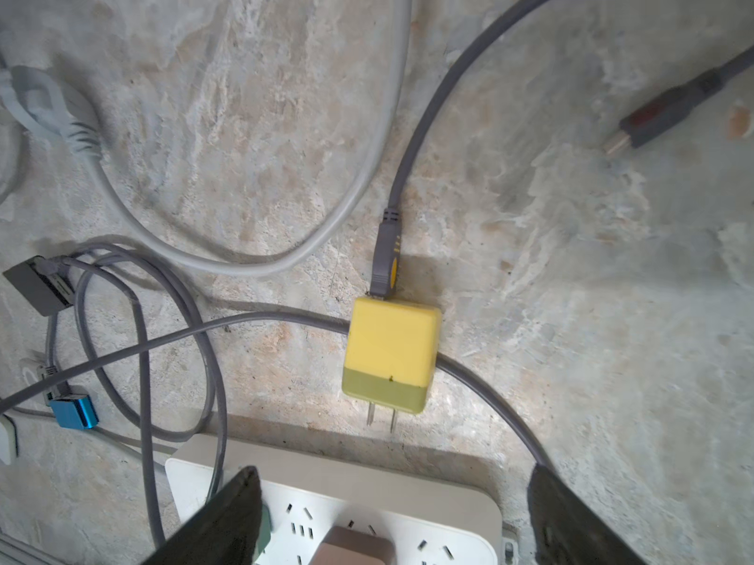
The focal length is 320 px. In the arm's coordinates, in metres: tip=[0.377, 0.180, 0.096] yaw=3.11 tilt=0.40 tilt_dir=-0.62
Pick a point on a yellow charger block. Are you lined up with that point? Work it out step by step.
Yellow charger block: at (392, 338)
Spot straight below the gripper: (430, 391)
Gap right in the image: about -0.019 m
Gap up in the image: about 0.021 m
Image right, in the arm's axes = (cos(yaw), sin(yaw)) = (cos(3.11), sin(3.11)) = (-1.000, 0.032)
Image up, in the arm's axes = (-sin(yaw), cos(yaw)) = (-0.032, -1.000)
Move = gap right * image right + gap up * image up = -0.019 * (-1.000, 0.032) + 0.021 * (-0.032, -1.000) = (0.018, -0.022) m
Target = tip + move = (0.377, 0.180) + (0.018, -0.022) = (0.395, 0.158) m
Distance to move = sqrt(0.018^2 + (-0.022)^2) = 0.028 m
Lined up (within 0.02 m)? 0.028 >= 0.02, so no
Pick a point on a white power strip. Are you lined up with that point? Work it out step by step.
White power strip: at (439, 520)
Spot straight below the gripper: (430, 391)
Gap right in the image: about 0.006 m
Gap up in the image: about -0.074 m
Image right, in the arm's axes = (cos(yaw), sin(yaw)) = (cos(3.11), sin(3.11)) = (-1.000, 0.032)
Image up, in the arm's axes = (-sin(yaw), cos(yaw)) = (-0.032, -1.000)
Move = gap right * image right + gap up * image up = 0.006 * (-1.000, 0.032) + (-0.074) * (-0.032, -1.000) = (-0.004, 0.074) m
Target = tip + move = (0.377, 0.180) + (-0.004, 0.074) = (0.373, 0.254) m
Distance to move = sqrt((-0.004)^2 + 0.074^2) = 0.074 m
Lined up (within 0.02 m)? 0.074 >= 0.02, so no
